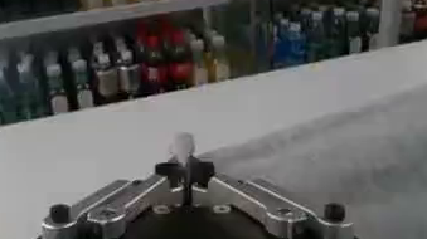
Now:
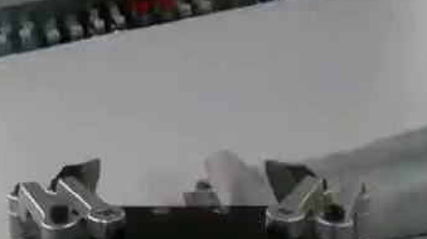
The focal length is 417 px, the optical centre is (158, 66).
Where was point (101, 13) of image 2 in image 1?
[106, 46]
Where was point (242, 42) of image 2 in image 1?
[297, 124]
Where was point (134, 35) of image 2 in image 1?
[155, 105]
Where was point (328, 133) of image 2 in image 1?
out of view
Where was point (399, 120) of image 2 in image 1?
out of view
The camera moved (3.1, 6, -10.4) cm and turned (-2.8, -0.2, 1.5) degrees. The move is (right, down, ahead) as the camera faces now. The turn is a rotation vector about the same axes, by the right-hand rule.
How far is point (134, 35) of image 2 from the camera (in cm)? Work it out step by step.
Same point in image 1: (155, 105)
Lens distortion: small
Without the rotation = (155, 105) rotated by (2.8, 0.2, -1.5) degrees = (157, 85)
Disparity in y = 85 − 35 = 50 px
Pixels from centre = 85 − 66 = 19 px
Depth = (focal length × move down − pixels from centre × move ahead) ÷ disparity = (417 × 6 − 19 × (-10.4)) ÷ 50 = (2502 − (-197.6)) ÷ 50 = 2699.6 ÷ 50 = 54.0 cm
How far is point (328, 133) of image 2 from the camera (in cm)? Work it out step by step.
Same point in image 1: out of view, so can't triangulate
Depth by eye ≈ 30.3 cm
